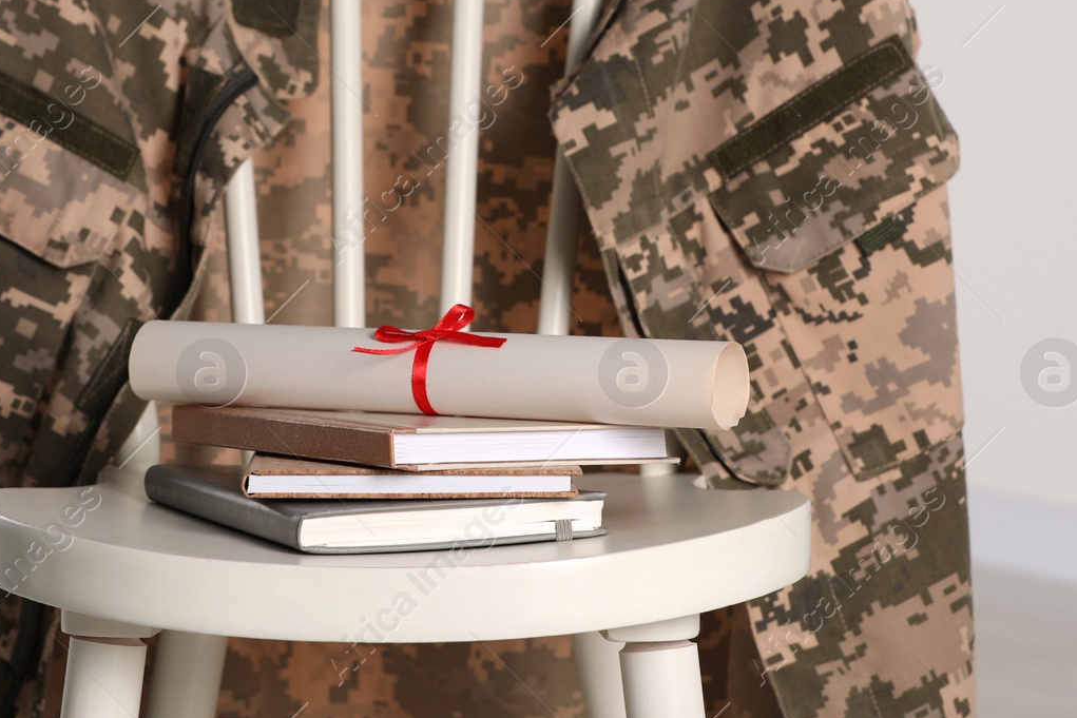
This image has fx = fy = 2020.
The vector from the red ribbon bow at pixel x=427, y=343 to the rolled diploma at pixel x=448, y=375 has a length of 0.8 inches.
From the lens, the brown hardcover book at pixel x=415, y=439 is about 36.1 inches away.
The segment joining the brown hardcover book at pixel x=415, y=439 and the point at x=831, y=141 has a length of 14.6 inches.
Along the camera's viewing axis, the rolled diploma at pixel x=448, y=375 is 37.8 inches out.
Between the point at x=77, y=6 and the red ribbon bow at pixel x=427, y=343, the one that comes first in depth is the red ribbon bow at pixel x=427, y=343.
Between the point at x=773, y=374 and the point at x=360, y=467, the nearer to the camera turns out to be the point at x=360, y=467.
The estimated depth of the point at x=831, y=141 from the camera is 45.8 inches.
